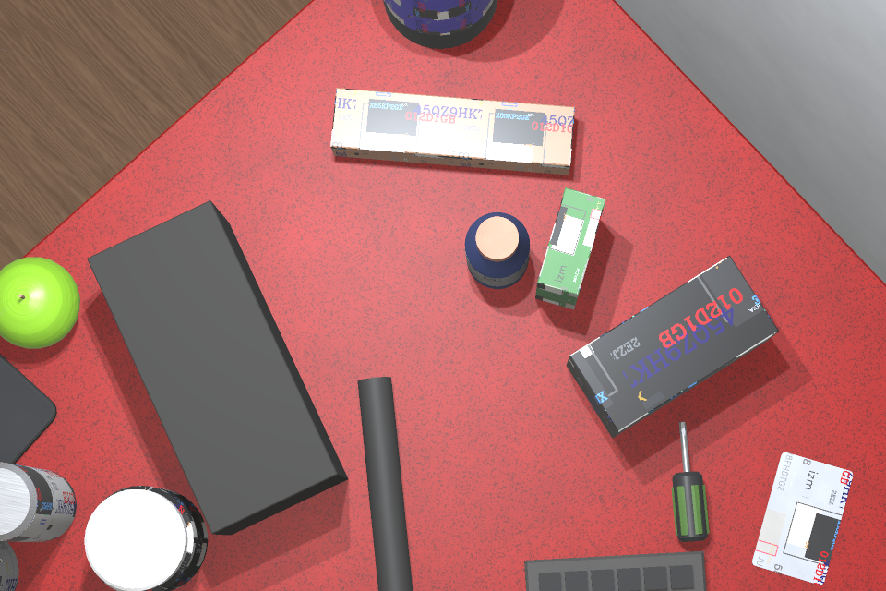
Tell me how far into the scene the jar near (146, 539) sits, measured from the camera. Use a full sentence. Looking through the camera, the jar near (146, 539) is about 138 cm away.
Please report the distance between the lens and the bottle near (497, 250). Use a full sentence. The bottle near (497, 250) sits 140 cm from the camera.
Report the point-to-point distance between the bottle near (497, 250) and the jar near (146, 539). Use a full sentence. A string stretched from the bottle near (497, 250) to the jar near (146, 539) would measure 31 cm.
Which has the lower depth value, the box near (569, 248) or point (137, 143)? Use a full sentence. Of point (137, 143) and the box near (569, 248), the one nearer the lens is the box near (569, 248).
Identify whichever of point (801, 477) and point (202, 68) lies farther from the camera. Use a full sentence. Looking at point (801, 477) and point (202, 68), the one further back is point (202, 68).
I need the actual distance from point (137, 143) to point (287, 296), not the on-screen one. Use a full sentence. The direct distance between point (137, 143) and point (287, 296) works out to 102 cm.
